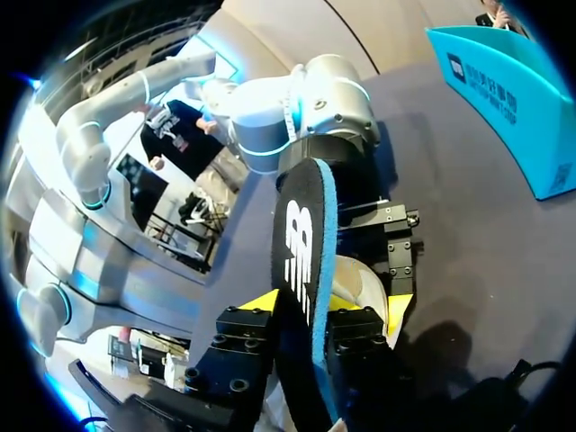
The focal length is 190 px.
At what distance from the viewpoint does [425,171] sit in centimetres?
21.3

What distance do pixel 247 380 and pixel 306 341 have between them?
0.035 meters

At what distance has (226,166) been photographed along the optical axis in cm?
136.9

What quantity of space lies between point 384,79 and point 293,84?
411 mm

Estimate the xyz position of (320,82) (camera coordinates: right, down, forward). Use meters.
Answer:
(0.026, -0.178, 0.195)

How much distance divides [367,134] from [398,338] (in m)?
0.215

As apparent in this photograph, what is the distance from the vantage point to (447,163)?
0.633 ft

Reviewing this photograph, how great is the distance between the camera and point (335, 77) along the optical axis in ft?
0.627

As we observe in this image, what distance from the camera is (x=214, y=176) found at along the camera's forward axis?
1.339 metres

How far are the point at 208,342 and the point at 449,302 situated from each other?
419 millimetres

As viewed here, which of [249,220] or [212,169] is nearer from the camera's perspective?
[249,220]

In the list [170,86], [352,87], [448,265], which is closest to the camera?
[448,265]

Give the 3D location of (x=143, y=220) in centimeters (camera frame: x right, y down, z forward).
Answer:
(-207.0, -1.7, 186.7)

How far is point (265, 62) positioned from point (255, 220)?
1.722 meters

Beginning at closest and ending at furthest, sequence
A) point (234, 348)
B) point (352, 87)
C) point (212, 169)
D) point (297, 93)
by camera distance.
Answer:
point (234, 348), point (352, 87), point (297, 93), point (212, 169)

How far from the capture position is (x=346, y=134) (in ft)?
0.565

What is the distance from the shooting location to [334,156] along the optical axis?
118mm

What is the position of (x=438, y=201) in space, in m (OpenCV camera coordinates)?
(0.167, -0.024, 0.184)

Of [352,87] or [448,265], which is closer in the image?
[448,265]

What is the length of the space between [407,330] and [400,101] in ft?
1.429

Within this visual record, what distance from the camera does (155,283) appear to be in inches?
20.04

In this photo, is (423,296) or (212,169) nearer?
(423,296)

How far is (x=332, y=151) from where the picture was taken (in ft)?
0.389
